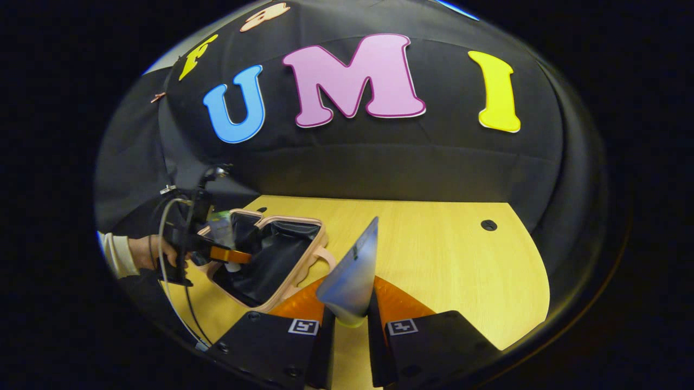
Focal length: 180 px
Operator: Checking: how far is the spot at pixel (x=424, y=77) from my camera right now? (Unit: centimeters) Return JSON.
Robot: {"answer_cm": 29.5}
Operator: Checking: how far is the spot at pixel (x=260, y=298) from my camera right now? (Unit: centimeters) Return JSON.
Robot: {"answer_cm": 28.9}
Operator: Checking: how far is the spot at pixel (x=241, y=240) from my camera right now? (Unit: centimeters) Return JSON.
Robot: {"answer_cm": 41.8}
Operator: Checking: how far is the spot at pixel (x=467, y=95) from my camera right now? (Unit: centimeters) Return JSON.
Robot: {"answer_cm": 28.8}
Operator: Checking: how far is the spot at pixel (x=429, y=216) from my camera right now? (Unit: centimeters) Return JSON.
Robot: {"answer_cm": 49.2}
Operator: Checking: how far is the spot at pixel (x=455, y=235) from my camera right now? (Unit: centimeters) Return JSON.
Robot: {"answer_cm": 39.5}
